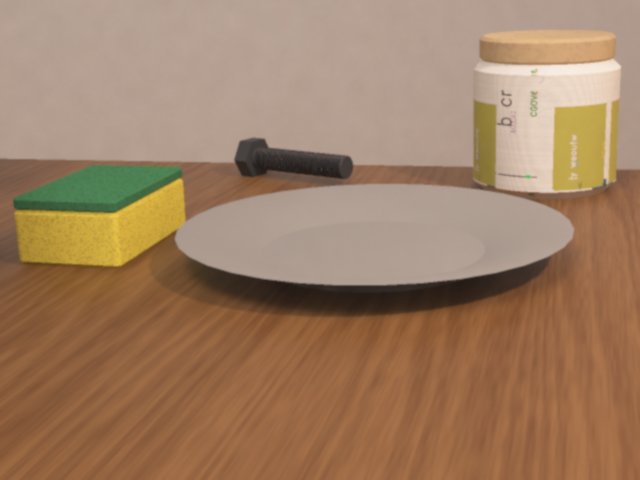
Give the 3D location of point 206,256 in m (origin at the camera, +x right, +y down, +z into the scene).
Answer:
(-0.052, 0.008, 0.476)

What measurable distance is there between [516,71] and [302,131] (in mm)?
2648

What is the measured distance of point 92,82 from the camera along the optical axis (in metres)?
3.151

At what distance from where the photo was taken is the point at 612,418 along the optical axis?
13.07 inches

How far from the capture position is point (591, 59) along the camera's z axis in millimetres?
606

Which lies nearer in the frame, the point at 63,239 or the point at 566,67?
the point at 63,239

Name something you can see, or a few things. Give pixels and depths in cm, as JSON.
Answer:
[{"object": "bolt", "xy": [289, 161], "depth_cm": 69.8}, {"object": "plate", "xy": [374, 236], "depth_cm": 54.2}]

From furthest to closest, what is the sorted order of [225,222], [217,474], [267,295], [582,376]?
[225,222]
[267,295]
[582,376]
[217,474]

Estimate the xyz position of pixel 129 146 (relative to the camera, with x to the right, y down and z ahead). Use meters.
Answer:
(-0.589, -0.289, 3.210)

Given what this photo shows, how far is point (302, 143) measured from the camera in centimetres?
325.2

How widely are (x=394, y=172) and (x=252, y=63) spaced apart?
2.517m

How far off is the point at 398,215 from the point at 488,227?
2.28 inches

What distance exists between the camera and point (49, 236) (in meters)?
0.517

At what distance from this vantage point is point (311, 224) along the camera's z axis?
22.30 inches

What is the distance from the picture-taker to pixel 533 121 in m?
0.610

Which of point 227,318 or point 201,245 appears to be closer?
point 227,318

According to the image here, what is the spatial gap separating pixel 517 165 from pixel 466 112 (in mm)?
2693

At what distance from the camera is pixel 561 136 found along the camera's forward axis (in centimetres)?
61.0
